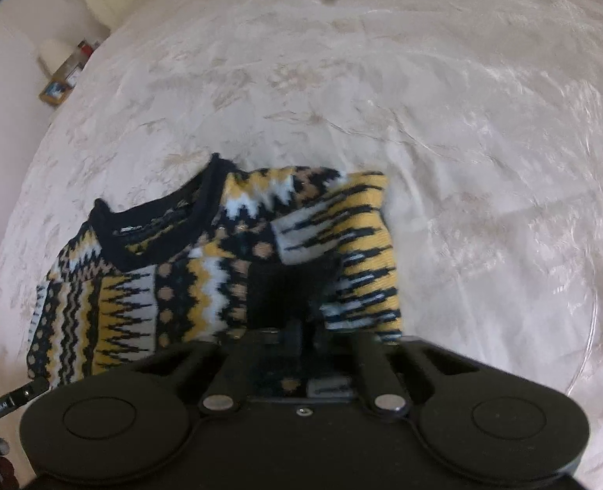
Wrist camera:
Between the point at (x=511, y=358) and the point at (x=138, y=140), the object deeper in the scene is the point at (x=138, y=140).
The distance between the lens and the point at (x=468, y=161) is 15.9 centimetres.
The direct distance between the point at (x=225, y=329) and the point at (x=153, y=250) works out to 10.5 centimetres.
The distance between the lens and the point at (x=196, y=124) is 27.6 centimetres.
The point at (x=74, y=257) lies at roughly 27.7 centimetres from the camera.
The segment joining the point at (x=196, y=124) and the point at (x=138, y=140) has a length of 10.8 centimetres.
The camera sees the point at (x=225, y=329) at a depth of 17.5 centimetres.
